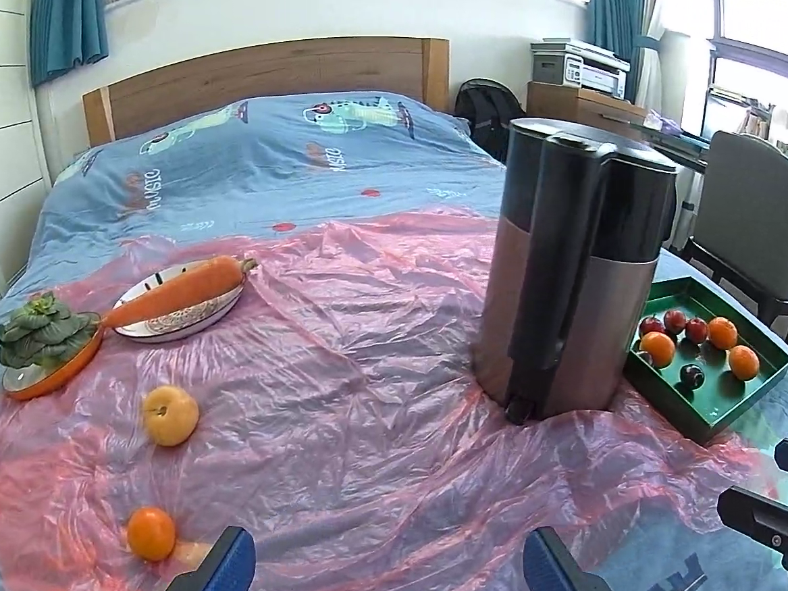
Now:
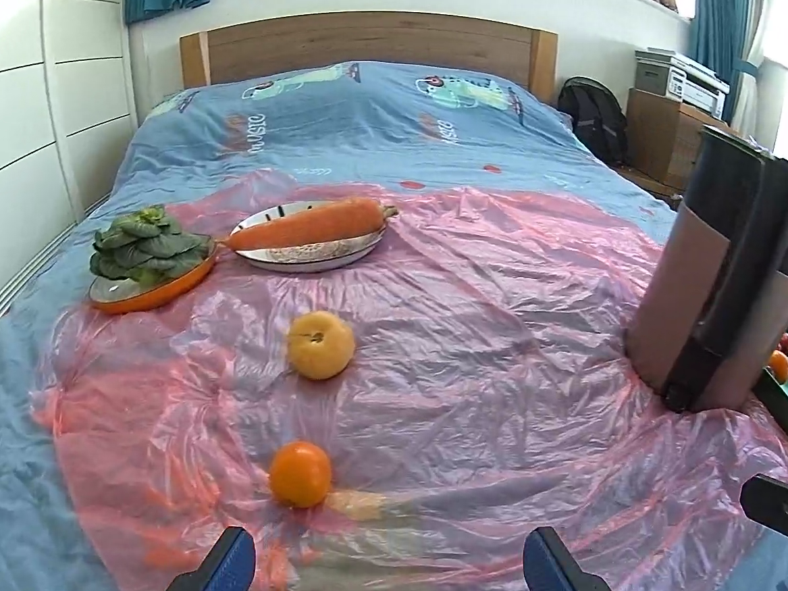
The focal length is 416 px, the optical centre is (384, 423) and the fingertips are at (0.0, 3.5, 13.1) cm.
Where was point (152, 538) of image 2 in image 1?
out of view
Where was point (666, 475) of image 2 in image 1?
[494, 495]
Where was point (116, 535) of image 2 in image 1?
out of view
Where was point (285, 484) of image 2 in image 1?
[137, 544]
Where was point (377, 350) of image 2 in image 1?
[219, 412]
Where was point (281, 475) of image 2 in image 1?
[133, 536]
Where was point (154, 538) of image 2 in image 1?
out of view
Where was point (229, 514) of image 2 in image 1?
[103, 571]
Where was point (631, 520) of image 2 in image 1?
[449, 545]
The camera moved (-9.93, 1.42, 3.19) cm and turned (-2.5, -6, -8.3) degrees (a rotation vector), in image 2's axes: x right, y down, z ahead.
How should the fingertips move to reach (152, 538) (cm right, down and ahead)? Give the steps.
In image 1: out of view, so can't triangulate
Depth by eye ≈ 21.1 cm
Right of the camera ≈ -13.7 cm
Down from the camera ≈ 6.8 cm
Offset = (right, down, depth) - fingertips = (-13.7, 6.8, 21.1) - (0.0, 3.5, 13.1) = (-13.7, 3.3, 8.0) cm
Between the fingers? no
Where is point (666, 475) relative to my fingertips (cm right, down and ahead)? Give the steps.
In image 1: (494, 495)
Lens distortion: too large to triangulate
Depth by eye ≈ 23.9 cm
Right of the camera ≈ 19.6 cm
Down from the camera ≈ 3.6 cm
Offset = (right, down, depth) - fingertips = (19.6, 3.6, 23.9) - (0.0, 3.5, 13.1) = (19.6, 0.1, 10.8) cm
Between the fingers? no
